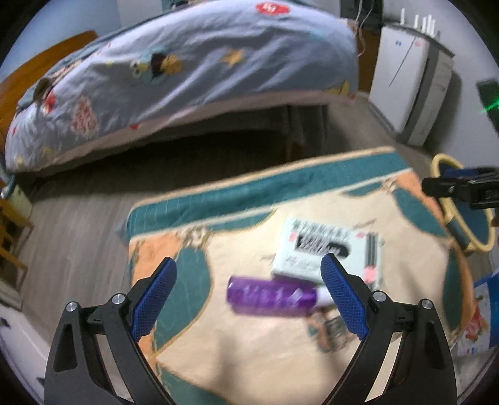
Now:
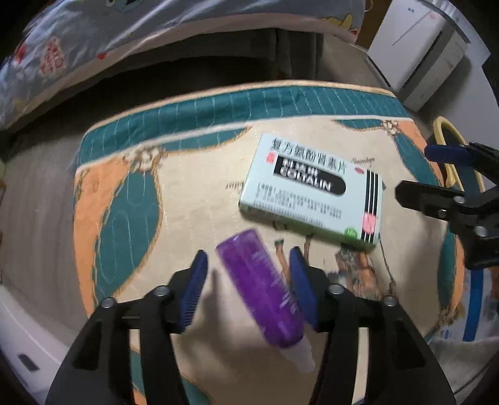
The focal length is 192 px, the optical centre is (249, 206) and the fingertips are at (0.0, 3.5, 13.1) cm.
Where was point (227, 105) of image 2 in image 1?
[257, 193]
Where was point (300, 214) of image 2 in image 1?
[315, 277]
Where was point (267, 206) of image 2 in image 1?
[291, 273]
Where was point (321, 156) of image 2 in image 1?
[330, 230]
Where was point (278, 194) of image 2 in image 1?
[299, 264]
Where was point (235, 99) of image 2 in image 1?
[263, 188]
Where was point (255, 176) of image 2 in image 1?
[282, 252]
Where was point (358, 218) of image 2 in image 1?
[361, 272]
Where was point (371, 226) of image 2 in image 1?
[372, 275]
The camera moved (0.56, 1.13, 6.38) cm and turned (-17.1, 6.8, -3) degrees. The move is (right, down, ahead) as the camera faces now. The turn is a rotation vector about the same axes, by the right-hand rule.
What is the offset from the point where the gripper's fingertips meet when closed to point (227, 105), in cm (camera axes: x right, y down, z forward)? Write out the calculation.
In image 1: (257, 193)
Lens distortion: too large to triangulate
Depth ≈ 18.4 cm
Right of the camera ≈ -2.4 cm
Down from the camera ≈ -10.8 cm
Offset = (right, down, depth) - fingertips = (-2.4, -10.8, 18.4) - (0.0, 3.5, 13.1) = (-2.4, -14.3, 5.3) cm
Between the fingers? no
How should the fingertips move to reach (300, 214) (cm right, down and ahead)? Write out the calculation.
In image 1: (315, 277)
Lens distortion: too large to triangulate
Depth ≈ 14.3 cm
Right of the camera = (x - centre x) * depth / focal length = (300 - 249) * 14.3 / 192 = 3.8 cm
Down from the camera = (y - centre y) * depth / focal length = (214 - 206) * 14.3 / 192 = 0.6 cm
Offset = (right, down, depth) - fingertips = (3.8, 0.6, 14.3) - (0.0, 3.5, 13.1) = (3.8, -2.9, 1.2) cm
Between the fingers? no
